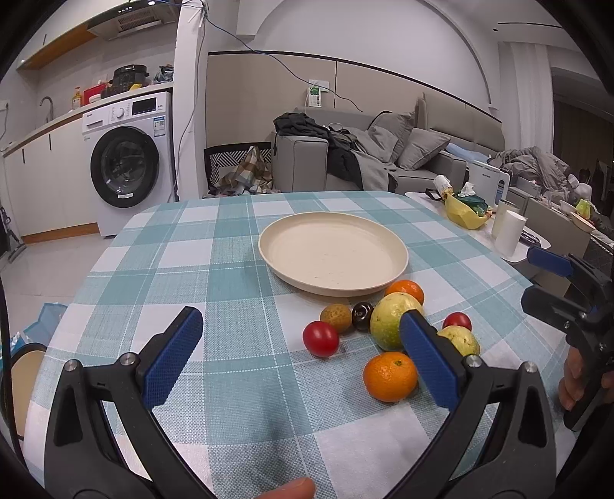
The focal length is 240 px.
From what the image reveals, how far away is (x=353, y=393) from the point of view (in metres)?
0.151

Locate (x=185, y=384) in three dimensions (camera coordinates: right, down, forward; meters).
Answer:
(-0.090, 0.113, 0.146)

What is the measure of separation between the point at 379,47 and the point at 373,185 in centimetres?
147.7

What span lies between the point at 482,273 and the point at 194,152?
1345mm

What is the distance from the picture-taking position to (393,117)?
1.376 metres

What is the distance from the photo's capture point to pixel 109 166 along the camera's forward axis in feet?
3.300

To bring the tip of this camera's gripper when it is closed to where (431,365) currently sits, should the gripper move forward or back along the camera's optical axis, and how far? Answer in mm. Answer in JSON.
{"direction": "back", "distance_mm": 58}

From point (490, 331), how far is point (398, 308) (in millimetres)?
151

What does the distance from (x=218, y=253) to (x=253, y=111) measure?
1.602 meters

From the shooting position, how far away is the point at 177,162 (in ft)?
3.758

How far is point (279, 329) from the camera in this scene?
0.686 ft

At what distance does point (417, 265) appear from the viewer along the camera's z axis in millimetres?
310

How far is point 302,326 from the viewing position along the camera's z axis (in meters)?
0.213

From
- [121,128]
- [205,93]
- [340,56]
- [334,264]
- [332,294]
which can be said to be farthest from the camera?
[340,56]

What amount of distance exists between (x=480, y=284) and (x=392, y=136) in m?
1.391

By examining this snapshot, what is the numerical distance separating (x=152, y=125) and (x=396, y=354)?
4.484ft

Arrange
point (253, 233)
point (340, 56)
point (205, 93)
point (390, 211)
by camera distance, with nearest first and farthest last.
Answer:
point (253, 233), point (390, 211), point (205, 93), point (340, 56)

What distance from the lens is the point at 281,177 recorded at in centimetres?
140.5

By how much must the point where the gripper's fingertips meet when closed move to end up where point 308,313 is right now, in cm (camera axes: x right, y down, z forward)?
(0.9, 3.8, 9.9)

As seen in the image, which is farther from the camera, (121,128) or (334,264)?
(121,128)

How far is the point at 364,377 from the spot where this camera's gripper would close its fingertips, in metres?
0.081

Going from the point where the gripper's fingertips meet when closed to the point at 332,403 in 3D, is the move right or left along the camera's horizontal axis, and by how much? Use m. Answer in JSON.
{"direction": "right", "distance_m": 0.024}

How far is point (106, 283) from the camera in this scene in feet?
0.763

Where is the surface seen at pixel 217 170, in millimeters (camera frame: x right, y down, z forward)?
(-619, -529, 1655)

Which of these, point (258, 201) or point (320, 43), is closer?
point (258, 201)

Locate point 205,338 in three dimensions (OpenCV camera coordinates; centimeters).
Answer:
(-8.6, 8.9, 19.0)

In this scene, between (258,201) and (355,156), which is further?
(355,156)
